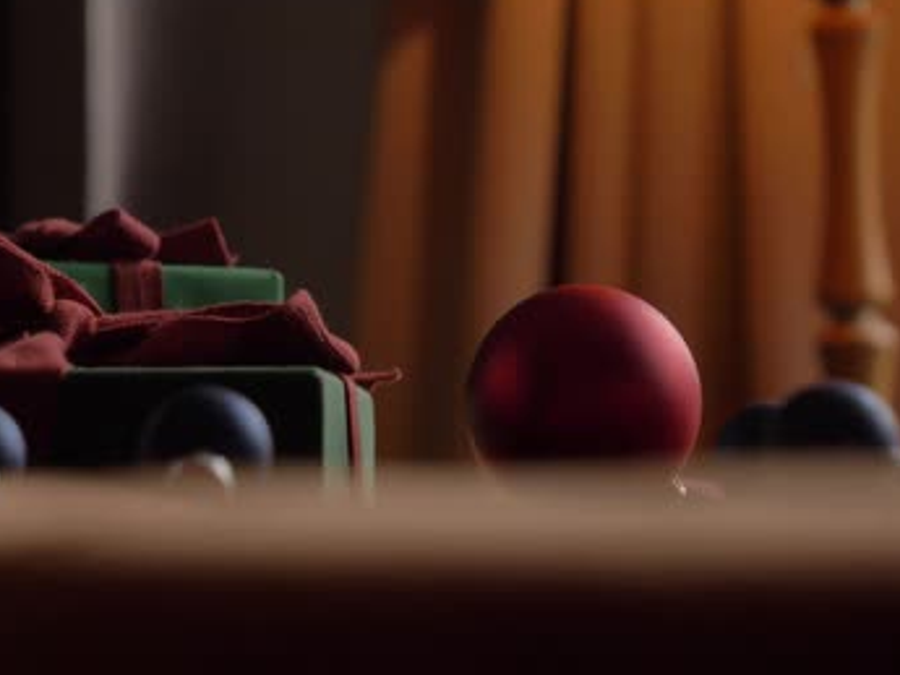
is the red christmas ball ornament located at column 583, row 381 thinner than 10 cm across
True or false?

True.

At what distance from the camera does the small blue bauble located at column 207, row 428 appear? In cm, please. Roughly is fine.

Looks like 81 cm.

From the camera's point of view, which is nearer: the red christmas ball ornament located at column 583, row 381 or the gift box lid located at column 176, row 282?

That's the red christmas ball ornament.

What's the z-distance of the wrapped present located at column 136, row 267 from the camera? In cm, please. Roughly is fine.

That's 118 cm.

